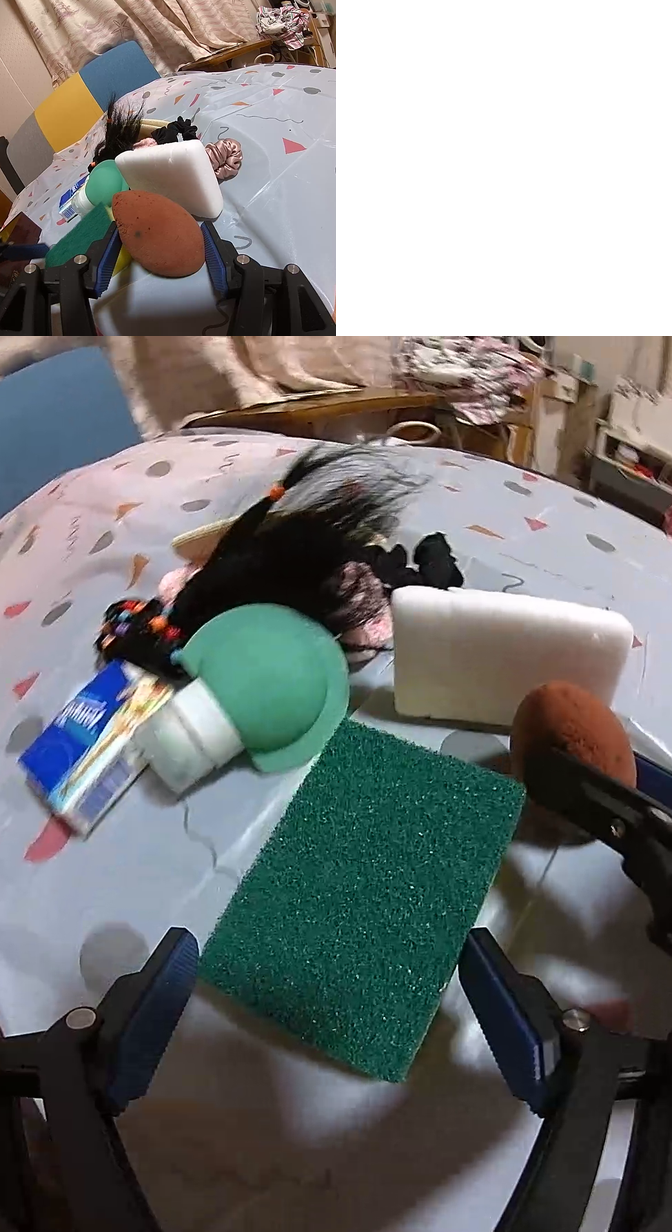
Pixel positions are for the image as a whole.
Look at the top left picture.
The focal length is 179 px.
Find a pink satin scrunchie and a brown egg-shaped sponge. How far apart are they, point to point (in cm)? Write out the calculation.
Pink satin scrunchie: at (226, 155), depth ~ 13.8 cm
Brown egg-shaped sponge: at (157, 233), depth ~ 9.7 cm
Difference across the image ~ 7.3 cm
Depth difference = 13.8 - 9.7 = 4.1 cm
Straight-line distance = sqrt(difference across the image**2 + depth difference**2) = sqrt(7.3**2 + 4.1**2) = 8.4 cm
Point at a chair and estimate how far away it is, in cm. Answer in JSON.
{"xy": [94, 92], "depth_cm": 85.2}
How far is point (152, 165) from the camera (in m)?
0.129
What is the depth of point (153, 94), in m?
0.505
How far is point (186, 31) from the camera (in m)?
0.798
